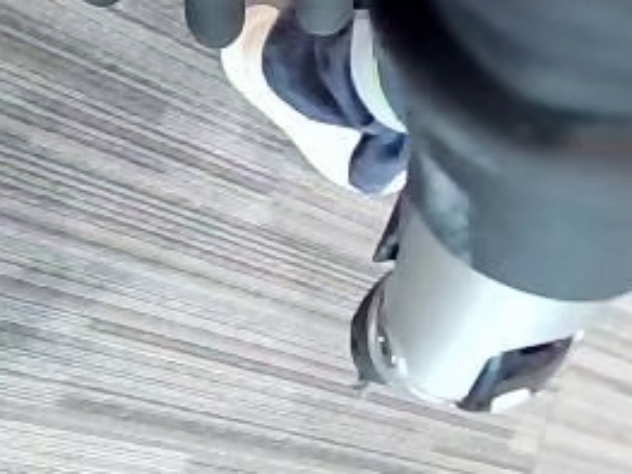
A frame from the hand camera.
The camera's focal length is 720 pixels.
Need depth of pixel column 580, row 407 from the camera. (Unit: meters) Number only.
0.921
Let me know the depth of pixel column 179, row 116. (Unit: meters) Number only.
0.592
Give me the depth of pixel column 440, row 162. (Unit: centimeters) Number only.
9.1
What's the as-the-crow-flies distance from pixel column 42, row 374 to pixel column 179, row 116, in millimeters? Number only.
236
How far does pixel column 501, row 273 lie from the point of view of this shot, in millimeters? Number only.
118
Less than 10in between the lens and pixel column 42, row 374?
no
